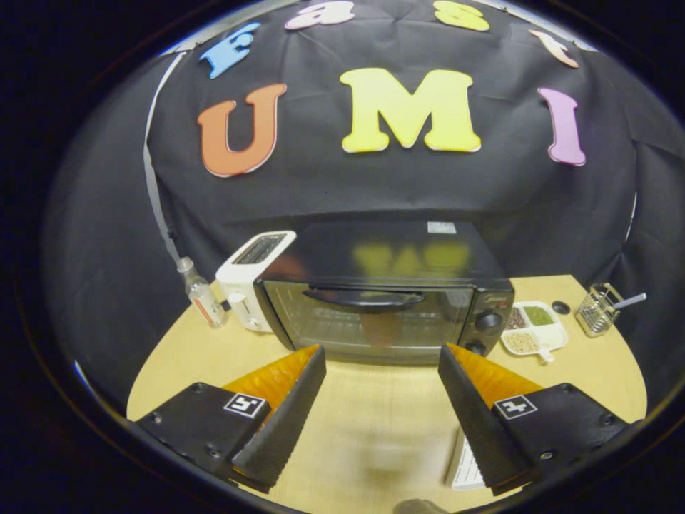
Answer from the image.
The range from the camera to point [462, 208] is 20.5 inches.
From the viewpoint of this photo, point [480, 217] is 20.4 inches away.
Straight-line distance, point [279, 268] to point [462, 208]: 18.4 inches.
Of point [236, 308] and point [279, 268], the more remote from the camera is point [236, 308].
Relative to the camera, point [293, 288] sits at a depth of 11.4 inches.
The distance between the camera and point [322, 268] comes out to 12.1 inches.
distance from point [236, 308] to point [293, 288] is roughly 8.4 inches
The photo places point [425, 106] at a depth of 16.7 inches.
